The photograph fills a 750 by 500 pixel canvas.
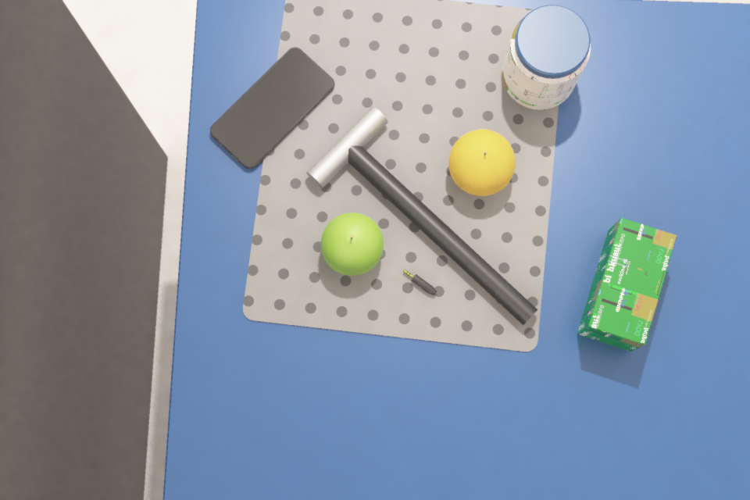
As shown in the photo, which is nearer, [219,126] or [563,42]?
[563,42]

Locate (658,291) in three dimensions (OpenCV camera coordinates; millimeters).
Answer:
(309, 46, 1229)

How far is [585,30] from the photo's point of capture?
1235mm

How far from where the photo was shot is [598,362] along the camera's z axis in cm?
128.5

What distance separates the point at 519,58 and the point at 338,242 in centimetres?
28.4

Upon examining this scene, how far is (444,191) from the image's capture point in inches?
52.02

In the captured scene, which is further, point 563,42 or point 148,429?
point 148,429

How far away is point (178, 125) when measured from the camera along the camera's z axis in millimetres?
2204

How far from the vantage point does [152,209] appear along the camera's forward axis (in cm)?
206.3

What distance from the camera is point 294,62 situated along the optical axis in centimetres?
134.3

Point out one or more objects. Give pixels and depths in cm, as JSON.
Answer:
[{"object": "jar", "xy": [546, 57], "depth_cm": 122.9}, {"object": "phone", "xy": [272, 108], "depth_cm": 133.2}]

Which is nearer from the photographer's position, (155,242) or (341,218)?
(341,218)

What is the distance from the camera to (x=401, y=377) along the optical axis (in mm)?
1282

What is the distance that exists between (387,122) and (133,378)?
846 mm

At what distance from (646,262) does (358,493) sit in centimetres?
40.8

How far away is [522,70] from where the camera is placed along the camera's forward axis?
124.7 centimetres

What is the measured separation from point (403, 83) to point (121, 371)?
79.0cm

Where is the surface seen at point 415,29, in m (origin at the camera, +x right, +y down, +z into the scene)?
(0.049, -0.266, 1.360)
